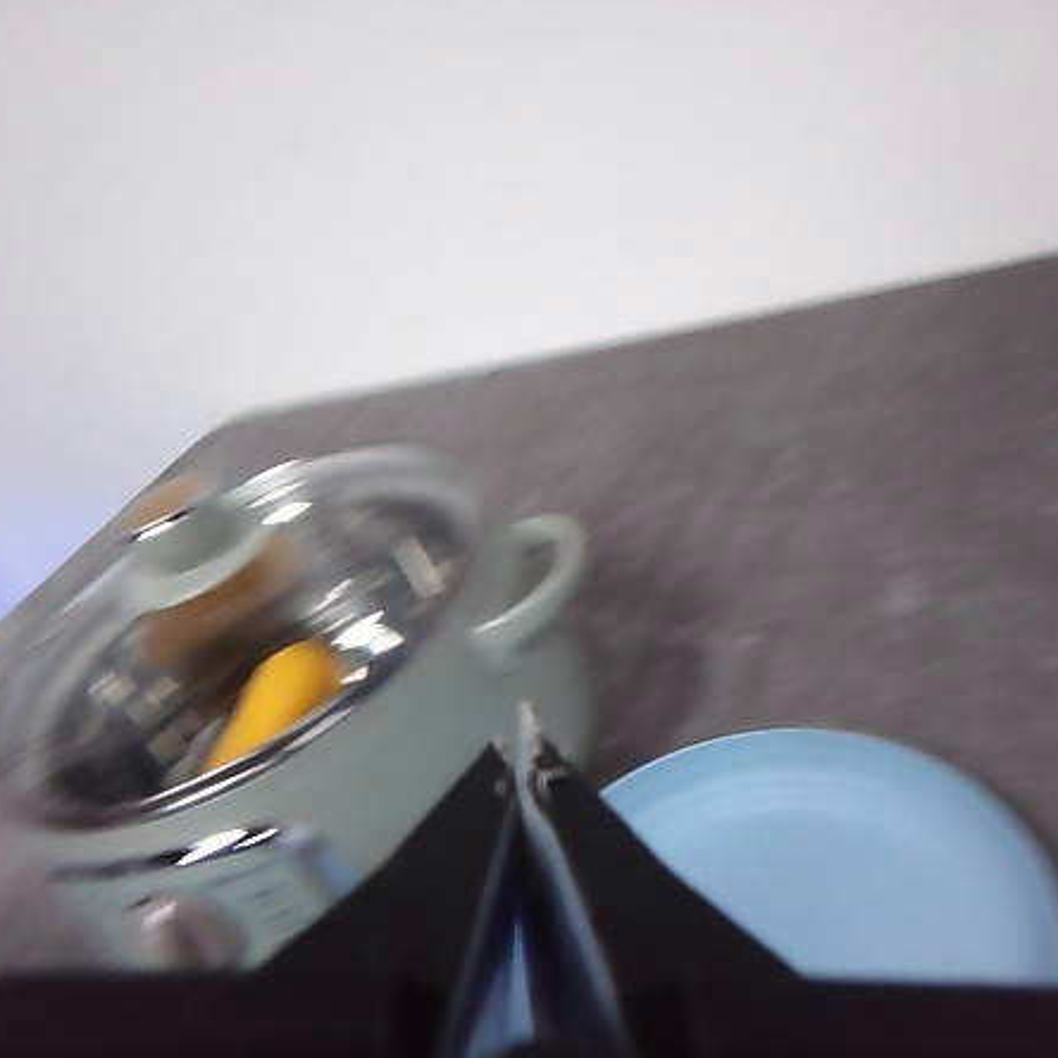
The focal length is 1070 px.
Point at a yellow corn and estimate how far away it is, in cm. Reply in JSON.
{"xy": [277, 694], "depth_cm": 49.6}
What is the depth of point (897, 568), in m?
0.521
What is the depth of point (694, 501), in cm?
63.8
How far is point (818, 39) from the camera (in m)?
0.671
